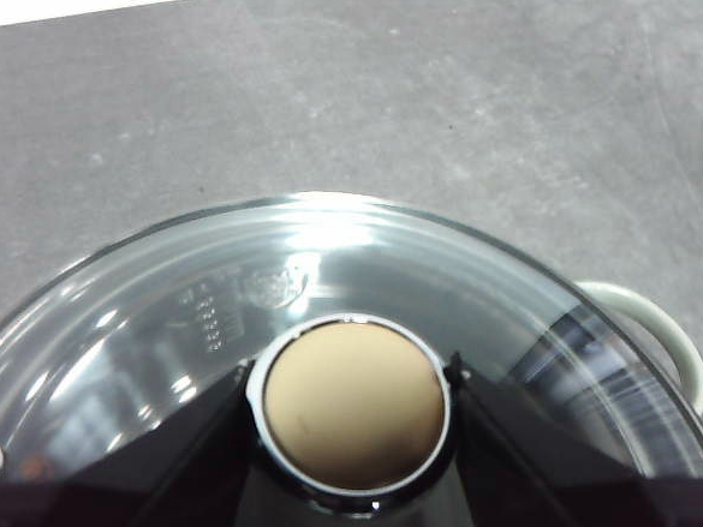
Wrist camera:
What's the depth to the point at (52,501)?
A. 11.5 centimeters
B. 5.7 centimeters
B. 5.7 centimeters
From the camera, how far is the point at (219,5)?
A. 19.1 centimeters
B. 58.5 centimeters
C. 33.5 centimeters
B. 58.5 centimeters
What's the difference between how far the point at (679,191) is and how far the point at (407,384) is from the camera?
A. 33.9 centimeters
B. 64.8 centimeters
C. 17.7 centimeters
A. 33.9 centimeters
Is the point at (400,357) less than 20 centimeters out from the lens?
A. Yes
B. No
A. Yes
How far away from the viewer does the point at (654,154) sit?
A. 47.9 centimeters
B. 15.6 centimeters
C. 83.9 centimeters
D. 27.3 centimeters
A. 47.9 centimeters
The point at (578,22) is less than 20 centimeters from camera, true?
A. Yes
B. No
B. No
